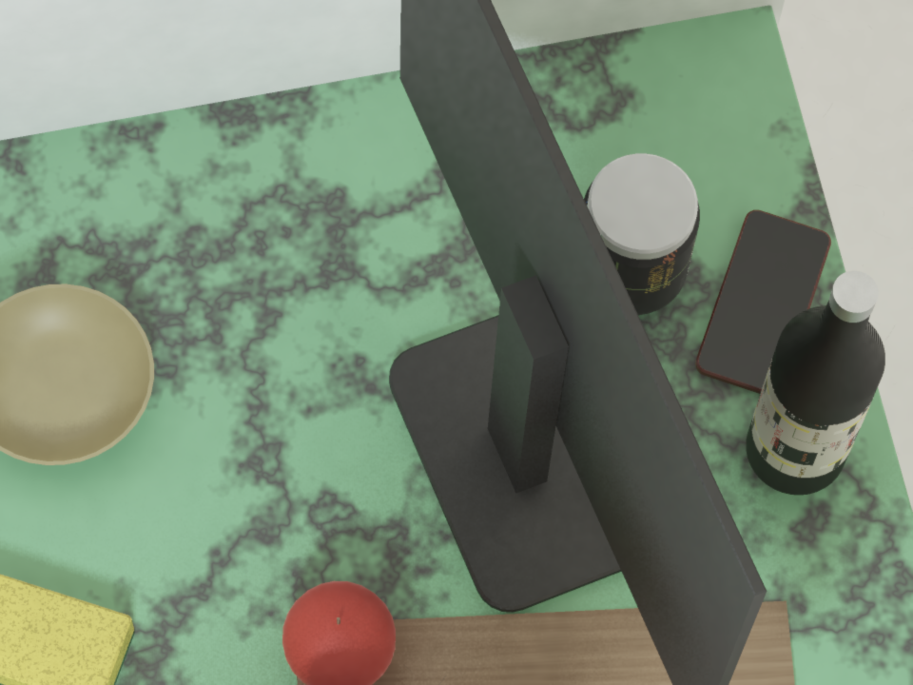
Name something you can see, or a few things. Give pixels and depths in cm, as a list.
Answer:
- bottle [818, 390]: 205.1 cm
- jar [646, 225]: 218.2 cm

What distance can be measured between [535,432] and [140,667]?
33.9cm

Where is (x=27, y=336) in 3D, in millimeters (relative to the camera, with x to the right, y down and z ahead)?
(-323, -5, 2255)

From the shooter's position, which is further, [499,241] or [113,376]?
[113,376]

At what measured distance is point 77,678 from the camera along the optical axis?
6.992 ft

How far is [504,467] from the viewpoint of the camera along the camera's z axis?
222.4cm

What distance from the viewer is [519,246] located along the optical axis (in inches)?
79.32

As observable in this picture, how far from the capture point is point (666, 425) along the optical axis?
5.863ft

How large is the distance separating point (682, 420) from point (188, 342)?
1.984 ft

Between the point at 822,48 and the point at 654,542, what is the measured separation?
1.544 meters

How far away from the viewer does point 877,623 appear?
2.197 metres

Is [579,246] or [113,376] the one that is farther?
[113,376]

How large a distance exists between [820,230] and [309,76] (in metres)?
0.414

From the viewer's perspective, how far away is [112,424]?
2.227 meters

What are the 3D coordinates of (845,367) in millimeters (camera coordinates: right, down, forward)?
(264, 17, 2033)

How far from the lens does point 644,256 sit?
218.1 cm

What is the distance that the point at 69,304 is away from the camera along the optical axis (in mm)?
2253

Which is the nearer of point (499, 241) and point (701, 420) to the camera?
point (499, 241)
